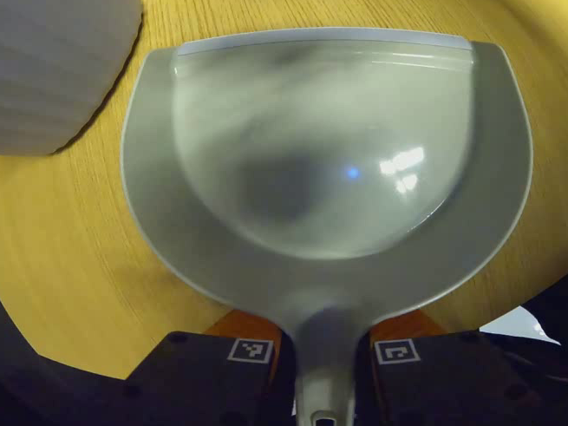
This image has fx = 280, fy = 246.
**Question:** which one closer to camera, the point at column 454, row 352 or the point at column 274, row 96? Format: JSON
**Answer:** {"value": "point at column 454, row 352"}

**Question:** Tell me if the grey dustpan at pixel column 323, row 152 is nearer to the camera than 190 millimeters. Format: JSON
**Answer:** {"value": true}

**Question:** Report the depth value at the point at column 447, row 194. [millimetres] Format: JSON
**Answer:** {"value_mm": 131}

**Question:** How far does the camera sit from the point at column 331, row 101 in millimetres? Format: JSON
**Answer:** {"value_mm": 133}

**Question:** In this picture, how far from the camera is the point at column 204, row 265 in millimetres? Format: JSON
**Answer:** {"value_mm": 125}

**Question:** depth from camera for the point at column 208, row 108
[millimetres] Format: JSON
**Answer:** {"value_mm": 142}

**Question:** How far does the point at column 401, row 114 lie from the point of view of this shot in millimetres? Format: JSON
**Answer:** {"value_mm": 129}

